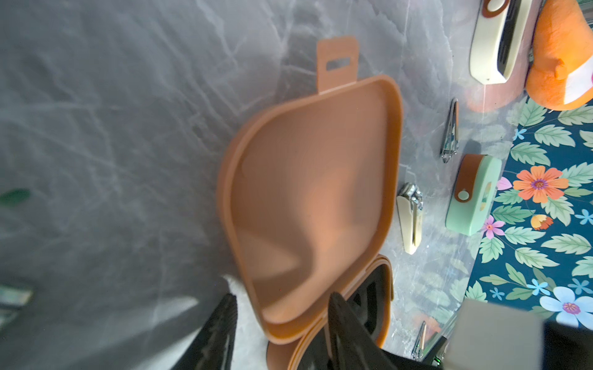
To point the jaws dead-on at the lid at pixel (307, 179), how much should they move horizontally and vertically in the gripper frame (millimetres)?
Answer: Right by 10 millimeters / up by 44 millimeters
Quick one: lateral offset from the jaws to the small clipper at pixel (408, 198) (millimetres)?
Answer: Right by 105 millimeters
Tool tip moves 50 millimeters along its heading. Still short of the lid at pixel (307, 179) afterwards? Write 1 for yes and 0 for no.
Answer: 0
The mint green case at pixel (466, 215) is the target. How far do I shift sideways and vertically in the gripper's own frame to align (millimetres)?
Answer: Right by 245 millimeters / down by 71 millimeters
